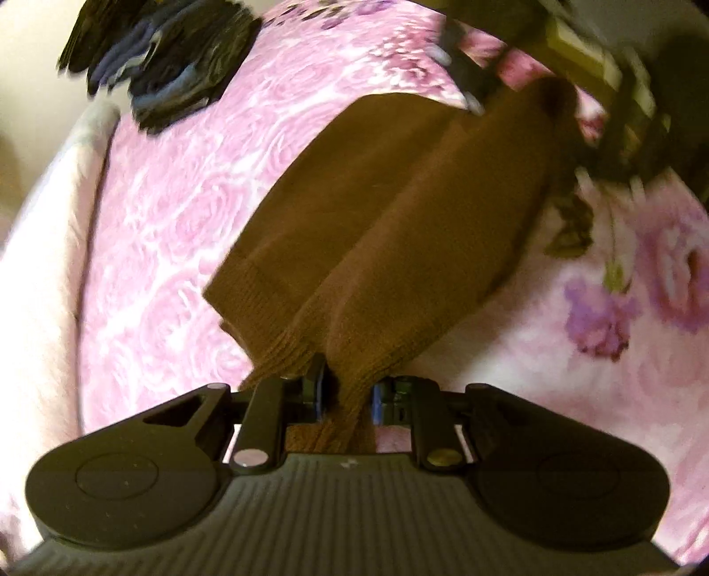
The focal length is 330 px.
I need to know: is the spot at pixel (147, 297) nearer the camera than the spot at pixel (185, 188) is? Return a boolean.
True
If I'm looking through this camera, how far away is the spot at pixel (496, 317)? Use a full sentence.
Along the camera's viewing axis, the spot at pixel (496, 317) is 20.8cm out.
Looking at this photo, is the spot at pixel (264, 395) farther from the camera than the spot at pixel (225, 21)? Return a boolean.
False
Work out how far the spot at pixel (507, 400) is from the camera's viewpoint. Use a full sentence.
The depth at the spot at pixel (507, 400) is 8.1cm.
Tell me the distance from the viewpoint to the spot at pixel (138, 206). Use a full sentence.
Looking through the camera, the spot at pixel (138, 206) is about 48.4cm away.
